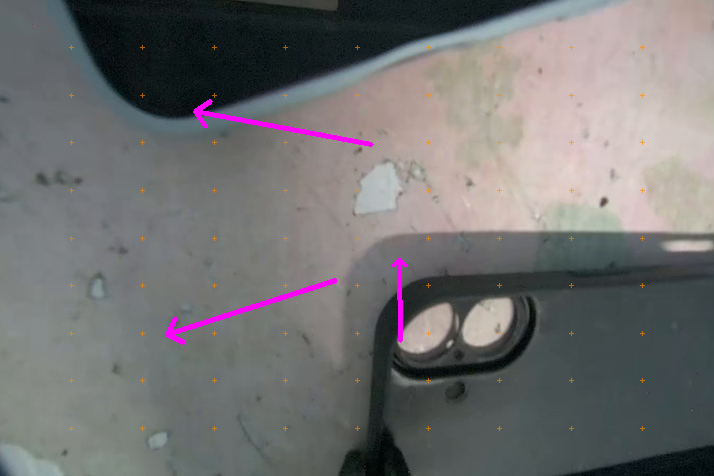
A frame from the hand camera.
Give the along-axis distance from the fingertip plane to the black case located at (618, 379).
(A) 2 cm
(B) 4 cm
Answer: A
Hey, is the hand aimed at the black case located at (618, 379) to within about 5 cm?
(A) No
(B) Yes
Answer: A
